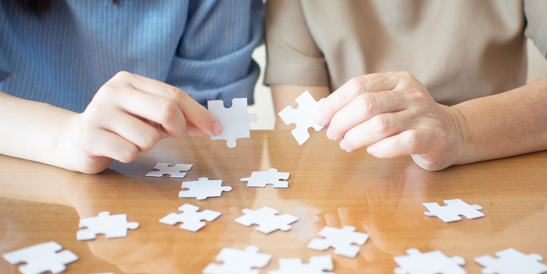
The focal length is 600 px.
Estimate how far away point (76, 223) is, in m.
0.465
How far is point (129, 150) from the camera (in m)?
0.520
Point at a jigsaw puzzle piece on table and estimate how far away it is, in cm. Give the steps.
Location: (266, 219)
Opposite edges: (235, 218), (296, 221)
Size in pixels = √((296 - 235)² + (221 - 218)²) = 61 px
Real size ≈ 4.7 cm
Distance = focal length × real size / size in pixels = 600 × 4.7 / 61 = 46.2 cm
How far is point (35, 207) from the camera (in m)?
0.489
